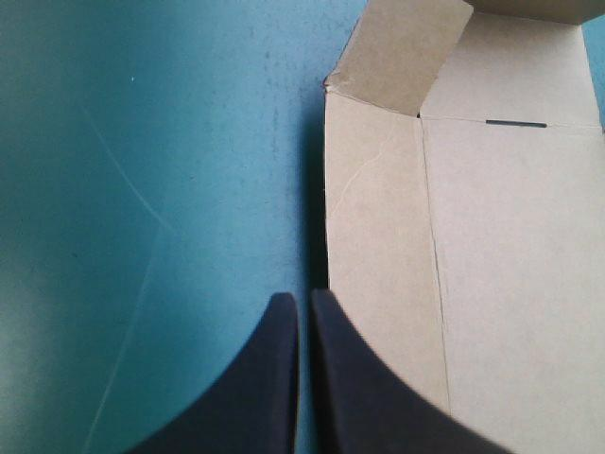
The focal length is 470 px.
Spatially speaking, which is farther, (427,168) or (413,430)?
(427,168)

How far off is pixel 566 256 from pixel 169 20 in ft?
1.163

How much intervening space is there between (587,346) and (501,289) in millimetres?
82

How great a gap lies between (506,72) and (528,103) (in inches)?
1.29

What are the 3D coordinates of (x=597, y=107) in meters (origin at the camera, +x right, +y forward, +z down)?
(0.265, 0.419, -0.085)

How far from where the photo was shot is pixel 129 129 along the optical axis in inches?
12.33

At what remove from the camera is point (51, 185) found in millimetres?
294

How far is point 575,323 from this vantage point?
36.5 centimetres

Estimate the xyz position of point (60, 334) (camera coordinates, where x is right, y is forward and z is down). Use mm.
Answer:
(-139, 276, 76)

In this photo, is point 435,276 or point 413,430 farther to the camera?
point 435,276

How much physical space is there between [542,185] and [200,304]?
0.287m

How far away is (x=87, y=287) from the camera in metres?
0.285

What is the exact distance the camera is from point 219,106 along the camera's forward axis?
33.3 centimetres

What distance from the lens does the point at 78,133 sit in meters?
0.305

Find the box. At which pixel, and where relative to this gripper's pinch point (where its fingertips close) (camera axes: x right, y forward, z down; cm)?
(492, 284), offset (14.5, 23.5, 2.9)

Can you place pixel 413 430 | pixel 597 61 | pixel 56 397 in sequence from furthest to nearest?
1. pixel 597 61
2. pixel 56 397
3. pixel 413 430

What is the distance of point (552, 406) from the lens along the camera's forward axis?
345 mm

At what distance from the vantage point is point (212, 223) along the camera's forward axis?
1.024ft
